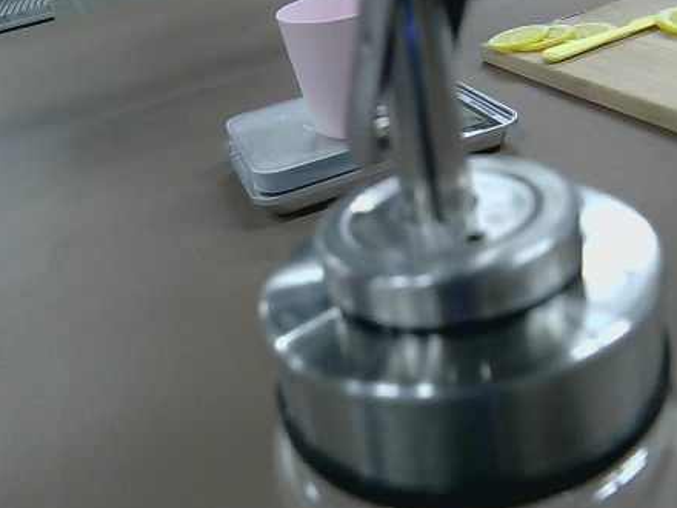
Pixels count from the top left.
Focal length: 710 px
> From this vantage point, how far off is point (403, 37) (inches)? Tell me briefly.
From the viewpoint of this photo, point (403, 37) is 6.6in away.
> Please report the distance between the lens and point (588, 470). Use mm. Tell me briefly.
The z-distance from the camera to point (588, 470) is 202mm.
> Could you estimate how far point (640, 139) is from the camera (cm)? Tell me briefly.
From the viewpoint of this photo, point (640, 139) is 48.4cm away.
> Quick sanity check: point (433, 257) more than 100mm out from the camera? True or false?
true
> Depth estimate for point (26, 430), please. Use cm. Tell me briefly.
Looking through the camera, point (26, 430) is about 35.7cm away.
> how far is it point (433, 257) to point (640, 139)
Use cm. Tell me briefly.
Taking depth into account, point (433, 257) and point (640, 139) are 36.3cm apart.
